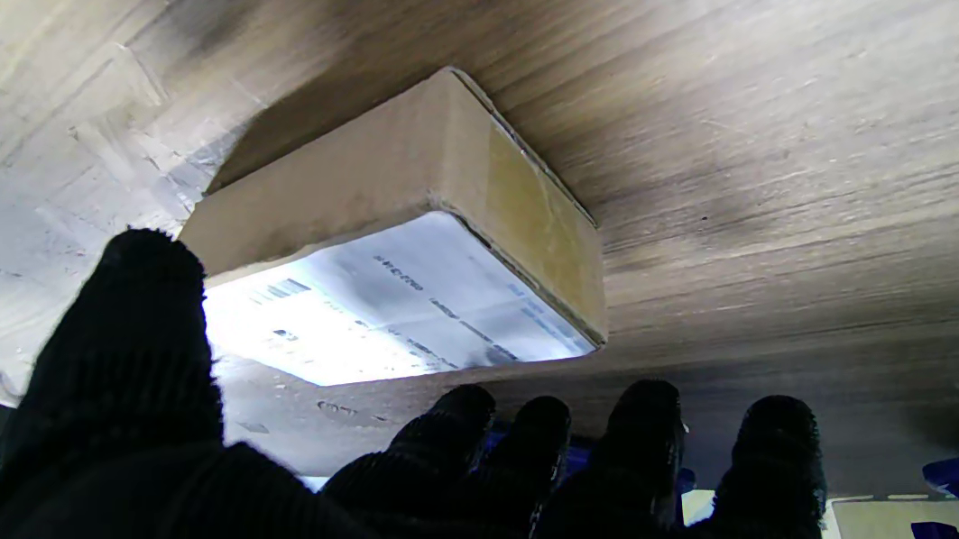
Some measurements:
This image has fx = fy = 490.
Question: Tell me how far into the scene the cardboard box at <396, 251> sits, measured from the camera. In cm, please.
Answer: Estimated at 11.4 centimetres.

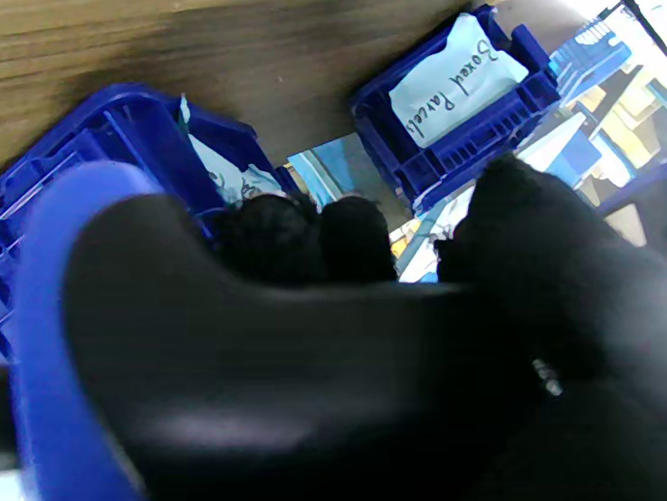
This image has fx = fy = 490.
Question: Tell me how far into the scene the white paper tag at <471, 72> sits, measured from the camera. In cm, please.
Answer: Estimated at 52.1 centimetres.

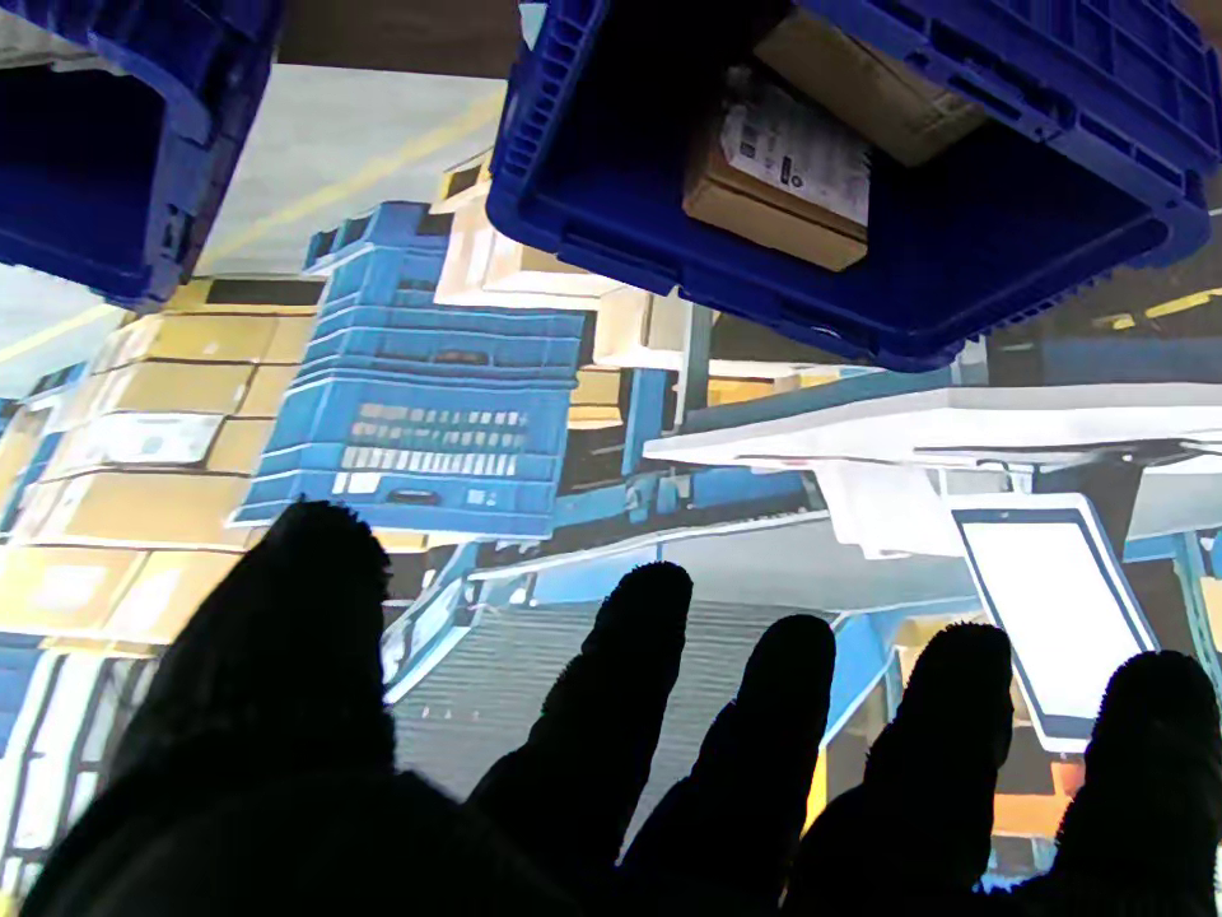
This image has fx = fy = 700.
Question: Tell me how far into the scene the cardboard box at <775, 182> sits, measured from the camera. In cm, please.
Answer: Estimated at 36.0 centimetres.

